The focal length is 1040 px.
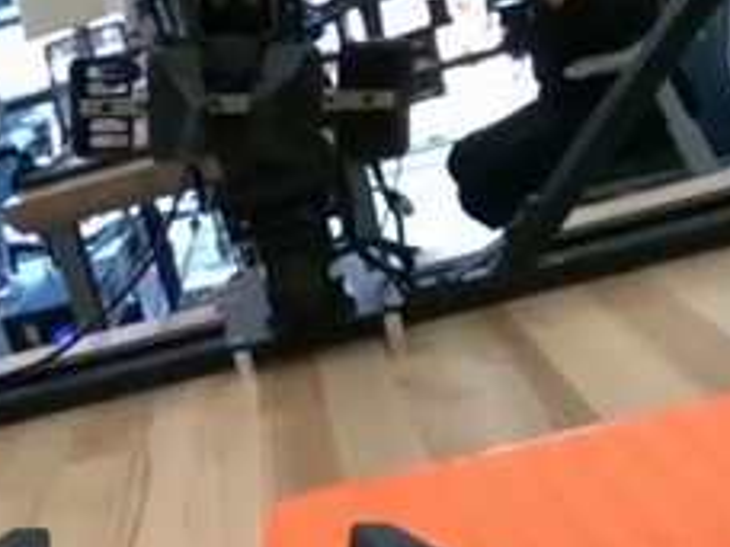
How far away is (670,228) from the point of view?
0.771 metres

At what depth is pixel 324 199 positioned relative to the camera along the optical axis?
73.8 cm

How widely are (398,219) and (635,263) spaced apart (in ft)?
0.528

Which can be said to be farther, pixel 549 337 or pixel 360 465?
pixel 549 337

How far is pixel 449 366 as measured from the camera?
66.7 cm

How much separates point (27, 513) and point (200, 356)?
0.197m

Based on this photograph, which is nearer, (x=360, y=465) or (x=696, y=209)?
(x=360, y=465)

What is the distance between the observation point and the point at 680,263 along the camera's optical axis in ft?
2.491

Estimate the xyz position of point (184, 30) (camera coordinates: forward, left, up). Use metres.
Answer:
(0.615, 0.106, 0.141)

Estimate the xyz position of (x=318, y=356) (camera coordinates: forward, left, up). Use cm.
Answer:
(73.1, 3.4, -5.8)

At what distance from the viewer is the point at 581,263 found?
759 millimetres

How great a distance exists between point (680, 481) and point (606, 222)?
461 millimetres

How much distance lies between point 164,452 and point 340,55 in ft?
0.833

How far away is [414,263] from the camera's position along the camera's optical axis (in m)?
0.785

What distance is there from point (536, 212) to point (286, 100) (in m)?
0.244

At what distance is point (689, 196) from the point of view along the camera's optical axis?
32.19 inches

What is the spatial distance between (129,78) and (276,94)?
8.9cm

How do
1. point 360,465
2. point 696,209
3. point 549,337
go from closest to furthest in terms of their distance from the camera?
point 360,465 → point 549,337 → point 696,209

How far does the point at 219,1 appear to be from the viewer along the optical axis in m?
0.592

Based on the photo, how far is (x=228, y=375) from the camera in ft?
2.406

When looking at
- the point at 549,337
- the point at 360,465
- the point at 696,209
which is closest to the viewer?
the point at 360,465

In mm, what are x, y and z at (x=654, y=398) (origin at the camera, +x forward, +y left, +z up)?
(564, -140, -64)
